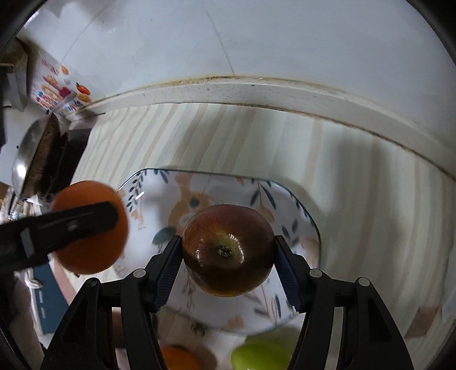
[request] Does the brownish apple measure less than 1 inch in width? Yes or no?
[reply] no
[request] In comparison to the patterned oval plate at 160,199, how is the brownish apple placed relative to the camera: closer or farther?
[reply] closer
